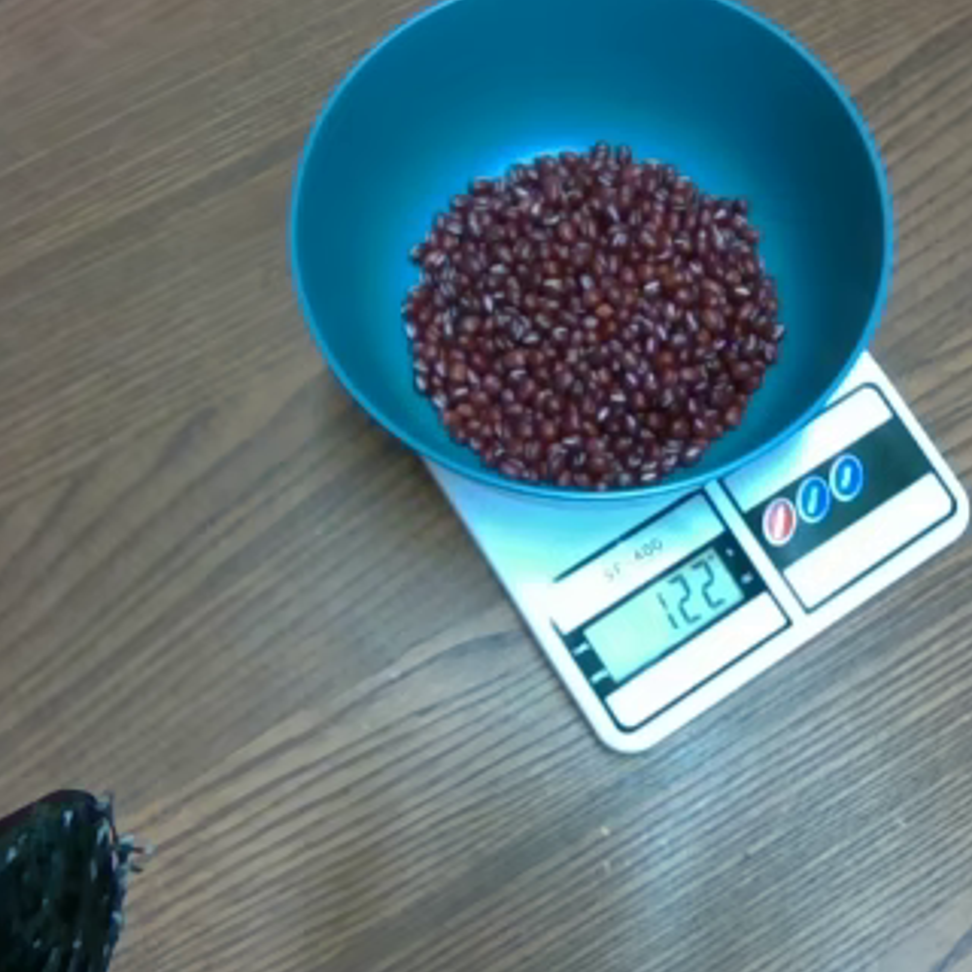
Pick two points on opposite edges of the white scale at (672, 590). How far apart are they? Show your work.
Physical size ≈ 15.2 cm
Edges: (523, 619), (892, 389)
Size in the image = √((892 - 523)² + (619 - 389)²) = 435 px
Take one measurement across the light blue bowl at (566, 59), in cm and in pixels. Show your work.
Physical size ≈ 16.8 cm
Edges: (293, 233), (891, 233)
Size in the image = 891 - 293 = 598 px
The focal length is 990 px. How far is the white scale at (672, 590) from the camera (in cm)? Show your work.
Depth = focal length × physical size / size in the image = 990 × 15.2 / 435 = 34.6 cm
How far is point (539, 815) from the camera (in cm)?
32.6
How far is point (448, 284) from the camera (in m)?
0.329
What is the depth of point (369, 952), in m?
0.314
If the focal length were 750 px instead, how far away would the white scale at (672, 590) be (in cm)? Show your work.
Depth = focal length × physical size / size in the image = 750 × 15.2 / 435 = 26.2 cm
